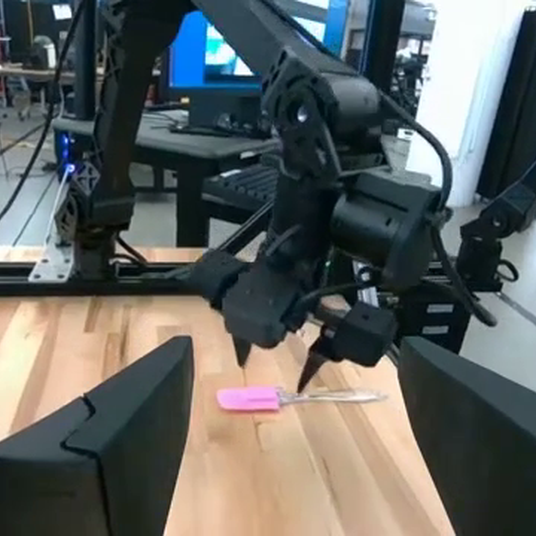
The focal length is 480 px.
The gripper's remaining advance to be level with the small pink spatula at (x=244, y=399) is 315 mm.
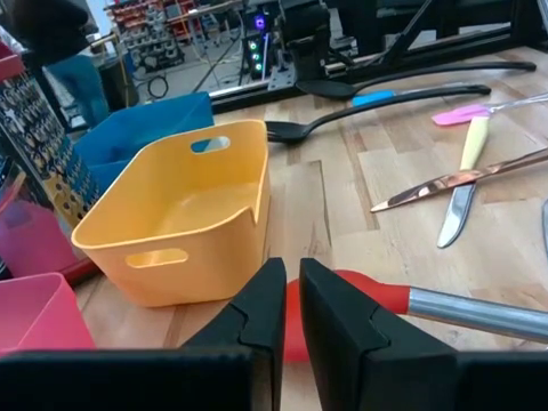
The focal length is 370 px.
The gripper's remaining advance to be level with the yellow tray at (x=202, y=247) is 145 mm.
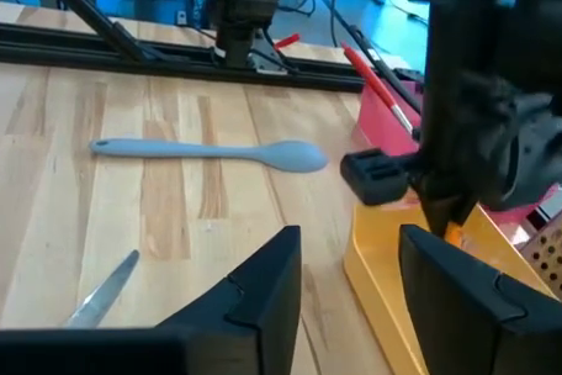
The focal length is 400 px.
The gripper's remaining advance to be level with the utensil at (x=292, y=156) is 392 mm.
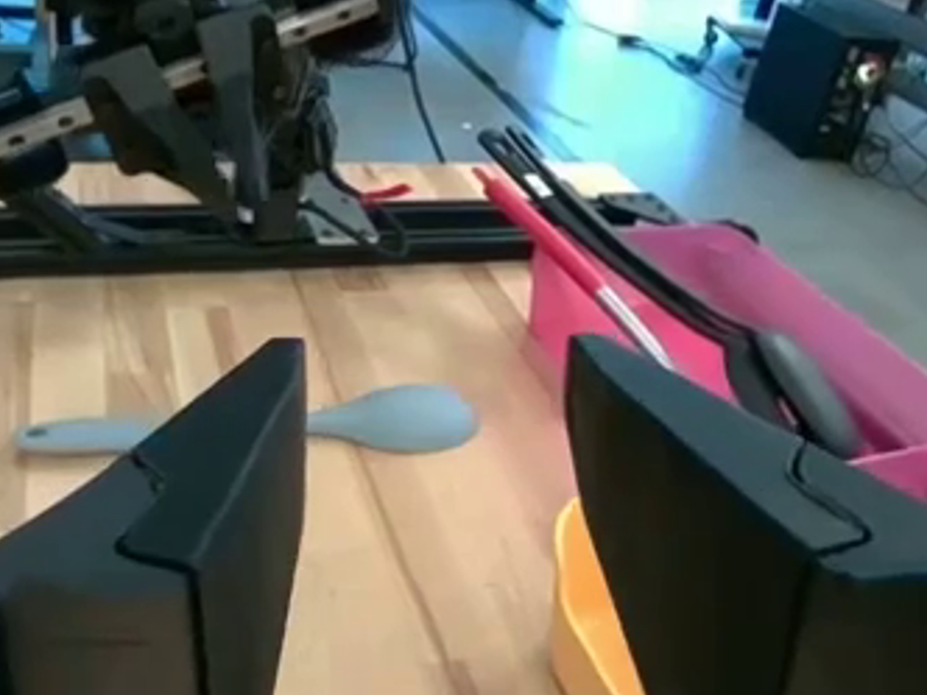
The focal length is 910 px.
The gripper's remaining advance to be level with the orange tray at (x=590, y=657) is 194 mm.
